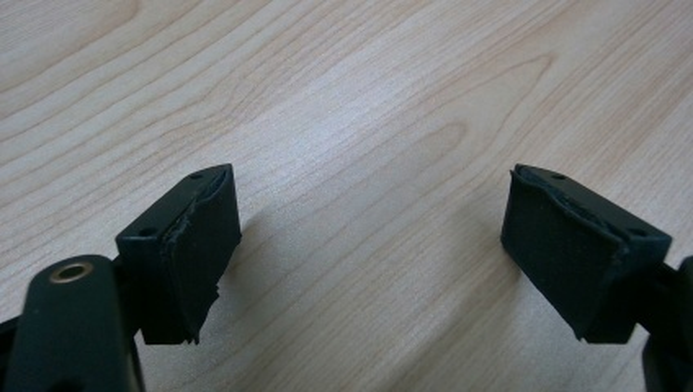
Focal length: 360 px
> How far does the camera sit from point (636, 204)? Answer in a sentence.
Along the camera's viewing axis, point (636, 204) is 10.8 centimetres out.
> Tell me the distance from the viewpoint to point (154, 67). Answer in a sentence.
By my estimate, point (154, 67) is 12.8 centimetres from the camera.
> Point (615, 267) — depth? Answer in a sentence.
The camera sees point (615, 267) at a depth of 5.9 centimetres.
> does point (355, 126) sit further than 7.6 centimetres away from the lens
yes
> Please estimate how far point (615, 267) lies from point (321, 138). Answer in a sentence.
Taking depth into account, point (615, 267) and point (321, 138) are 8.4 centimetres apart.
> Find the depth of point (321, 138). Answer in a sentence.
Looking through the camera, point (321, 138) is about 11.6 centimetres away.
